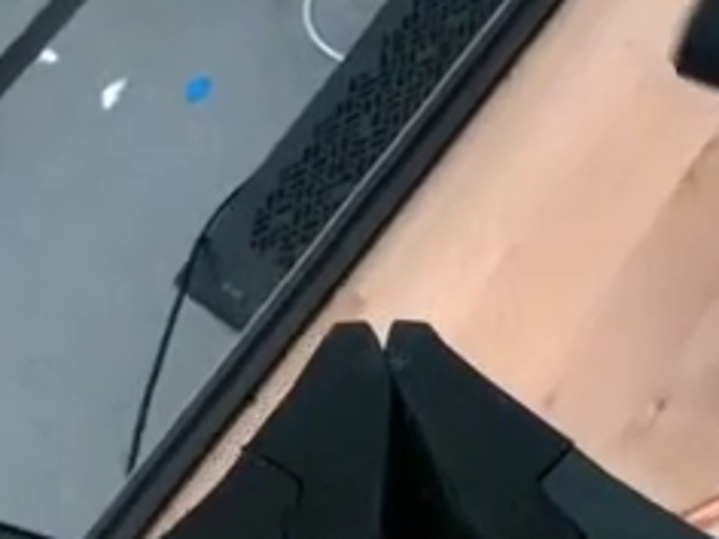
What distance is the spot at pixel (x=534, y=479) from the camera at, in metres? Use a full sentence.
In camera coordinates, the spot at pixel (x=534, y=479) has a depth of 0.07 m.
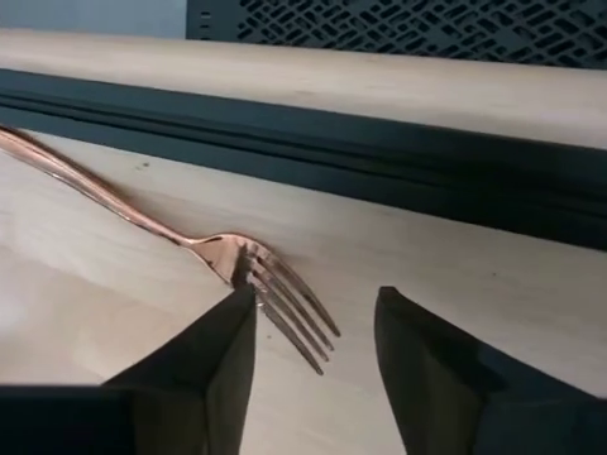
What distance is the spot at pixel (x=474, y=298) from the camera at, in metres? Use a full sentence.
In camera coordinates, the spot at pixel (x=474, y=298) has a depth of 0.12 m.
